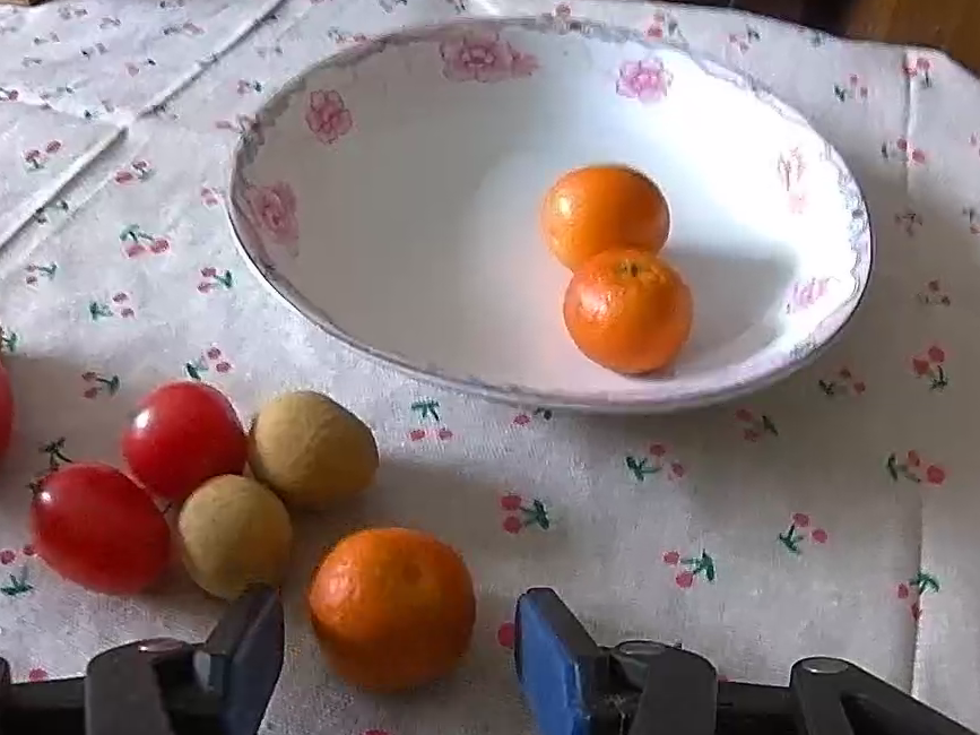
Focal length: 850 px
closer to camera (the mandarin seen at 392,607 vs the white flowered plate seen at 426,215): mandarin
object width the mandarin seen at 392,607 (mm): 32
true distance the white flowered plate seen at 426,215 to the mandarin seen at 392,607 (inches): 5.6
